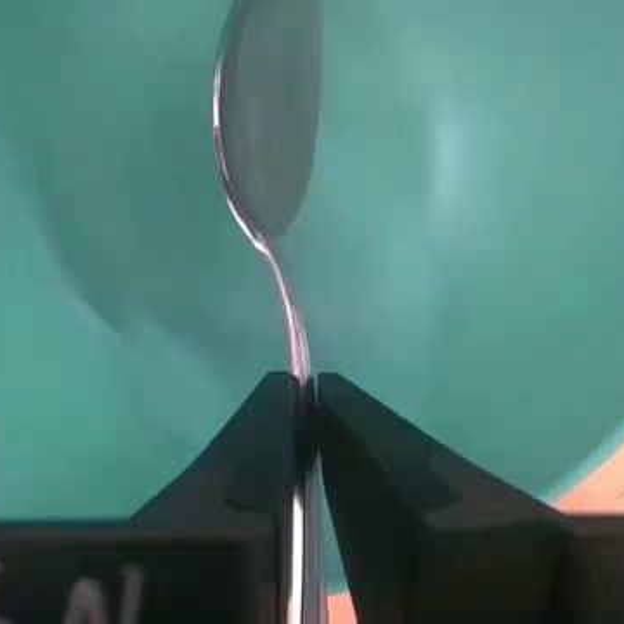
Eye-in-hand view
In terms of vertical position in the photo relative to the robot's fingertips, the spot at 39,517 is further down.
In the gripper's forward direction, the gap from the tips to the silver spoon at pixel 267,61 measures 5.7 centimetres.
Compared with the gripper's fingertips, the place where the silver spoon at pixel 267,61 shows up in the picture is higher.
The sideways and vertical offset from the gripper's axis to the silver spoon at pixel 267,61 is 0.7 centimetres to the left and 6.6 centimetres up.
